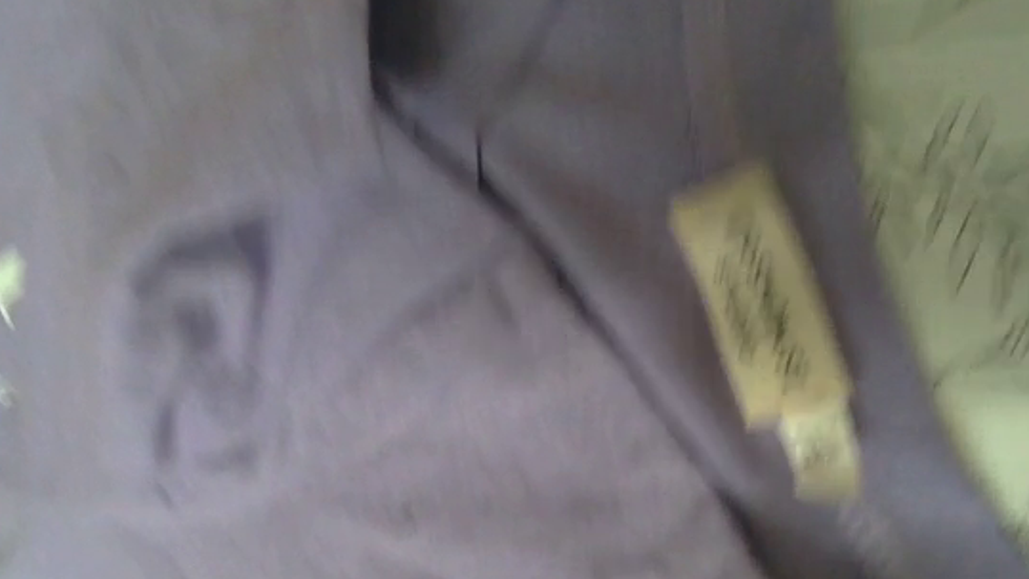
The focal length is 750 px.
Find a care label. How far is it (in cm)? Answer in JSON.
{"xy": [755, 291], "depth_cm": 12.5}
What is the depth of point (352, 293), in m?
0.167
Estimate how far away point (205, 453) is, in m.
0.203
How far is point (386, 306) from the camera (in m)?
0.163
